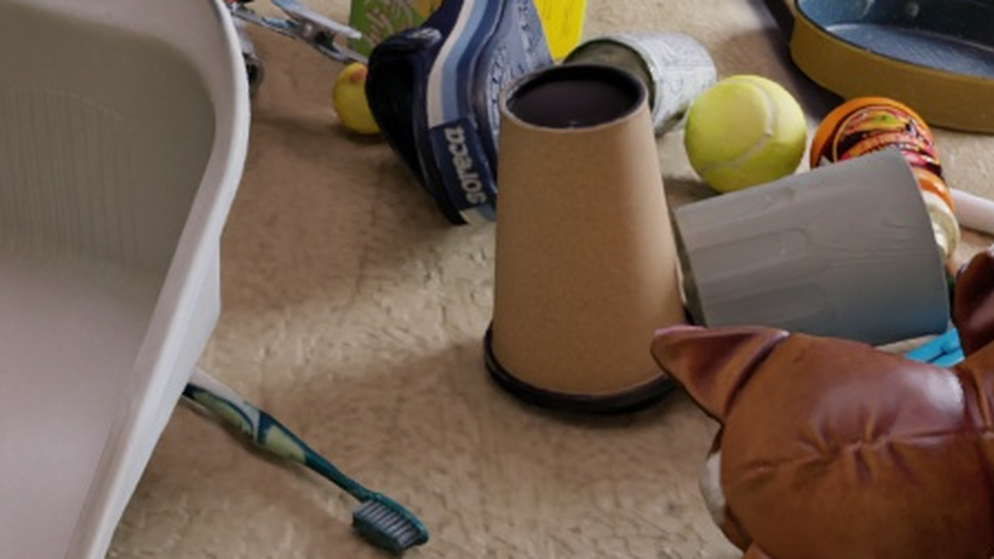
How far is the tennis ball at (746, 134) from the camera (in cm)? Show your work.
Edge pixels: (682, 131), (811, 131)
Real size: about 6.9 cm
Size in the image = 811 - 682 = 129 px
Focal length: about 2040 px
Distance = focal length * real size / size in the image = 2040 * 6.9 / 129 = 109.1 cm
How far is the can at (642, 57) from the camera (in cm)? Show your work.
Edge pixels: (577, 45), (681, 124)
Real size: about 7.1 cm
Size in the image = sqrt((681 - 577)^2 + (124 - 45)^2) = 131 px
Distance = focal length * real size / size in the image = 2040 * 7.1 / 131 = 110.6 cm
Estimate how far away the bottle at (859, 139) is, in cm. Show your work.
Edge pixels: (812, 134), (961, 241)
Real size: about 9.3 cm
Size in the image = sqrt((961 - 812)^2 + (241 - 134)^2) = 183 px
Distance = focal length * real size / size in the image = 2040 * 9.3 / 183 = 103.7 cm
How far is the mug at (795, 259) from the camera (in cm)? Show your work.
Edge pixels: (676, 250), (940, 250)
Real size: about 11.7 cm
Size in the image = 940 - 676 = 264 px
Distance = focal length * real size / size in the image = 2040 * 11.7 / 264 = 90.4 cm
